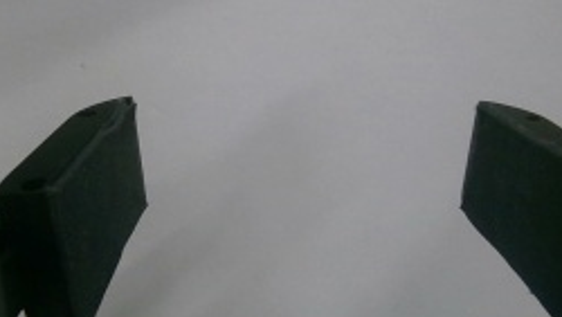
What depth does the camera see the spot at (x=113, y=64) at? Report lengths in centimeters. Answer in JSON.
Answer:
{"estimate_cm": 16.4}
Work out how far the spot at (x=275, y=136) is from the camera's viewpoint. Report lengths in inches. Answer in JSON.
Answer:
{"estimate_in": 6.7}
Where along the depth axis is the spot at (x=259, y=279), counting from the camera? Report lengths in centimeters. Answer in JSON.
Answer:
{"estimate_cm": 14.7}
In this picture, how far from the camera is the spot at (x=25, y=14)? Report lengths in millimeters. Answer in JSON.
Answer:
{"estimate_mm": 163}
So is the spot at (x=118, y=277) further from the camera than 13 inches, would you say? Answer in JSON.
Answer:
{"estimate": false}
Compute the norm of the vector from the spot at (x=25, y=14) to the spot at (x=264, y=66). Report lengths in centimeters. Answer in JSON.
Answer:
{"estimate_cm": 8.5}
